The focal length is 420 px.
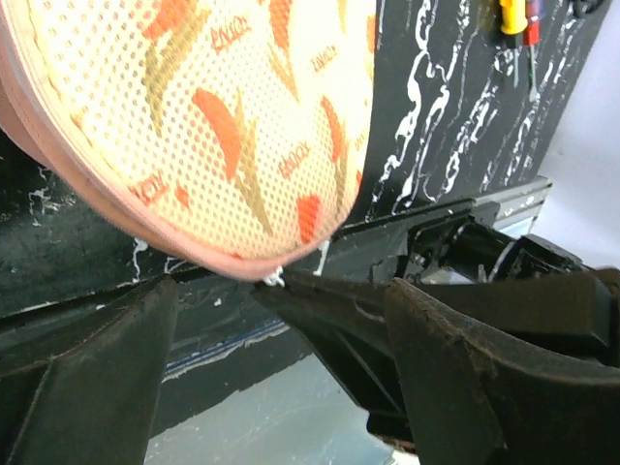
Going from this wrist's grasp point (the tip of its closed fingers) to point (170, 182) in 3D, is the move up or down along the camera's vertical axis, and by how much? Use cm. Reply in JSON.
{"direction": "up", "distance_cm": 3.4}

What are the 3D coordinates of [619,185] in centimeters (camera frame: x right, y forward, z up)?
(43.4, 60.8, 6.6)

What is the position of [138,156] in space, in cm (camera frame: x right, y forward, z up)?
(-4.8, 11.5, 2.1)

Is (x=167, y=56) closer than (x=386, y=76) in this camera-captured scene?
Yes

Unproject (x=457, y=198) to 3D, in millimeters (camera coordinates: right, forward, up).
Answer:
(159, 461, 37)

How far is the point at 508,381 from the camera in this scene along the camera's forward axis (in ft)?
0.231

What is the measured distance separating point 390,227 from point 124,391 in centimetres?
31.3

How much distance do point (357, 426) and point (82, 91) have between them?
0.561m

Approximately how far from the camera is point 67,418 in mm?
74

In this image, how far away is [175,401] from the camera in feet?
0.912

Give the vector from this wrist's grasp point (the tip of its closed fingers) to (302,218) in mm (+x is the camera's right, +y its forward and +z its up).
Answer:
(8, 20, 25)

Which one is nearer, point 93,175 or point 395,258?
point 93,175

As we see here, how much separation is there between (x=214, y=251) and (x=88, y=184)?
0.043 meters

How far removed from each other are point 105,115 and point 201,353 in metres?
0.204

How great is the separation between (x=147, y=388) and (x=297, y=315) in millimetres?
67

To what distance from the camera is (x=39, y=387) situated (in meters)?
0.066

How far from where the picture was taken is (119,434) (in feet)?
0.323

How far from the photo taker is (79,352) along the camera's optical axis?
80 mm

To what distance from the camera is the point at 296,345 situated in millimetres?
357

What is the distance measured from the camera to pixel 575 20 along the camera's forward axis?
18.84 inches

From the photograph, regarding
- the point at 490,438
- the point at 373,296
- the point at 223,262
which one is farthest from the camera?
the point at 373,296

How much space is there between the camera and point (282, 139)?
15.9cm

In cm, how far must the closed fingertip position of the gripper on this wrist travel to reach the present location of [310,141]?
6.3

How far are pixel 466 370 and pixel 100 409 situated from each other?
0.256ft

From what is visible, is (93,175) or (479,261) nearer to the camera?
(93,175)

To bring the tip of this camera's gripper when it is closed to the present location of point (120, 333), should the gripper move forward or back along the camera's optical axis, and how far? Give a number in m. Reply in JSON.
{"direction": "back", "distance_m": 0.050}

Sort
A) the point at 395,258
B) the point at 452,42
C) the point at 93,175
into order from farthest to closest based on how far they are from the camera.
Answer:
1. the point at 395,258
2. the point at 452,42
3. the point at 93,175
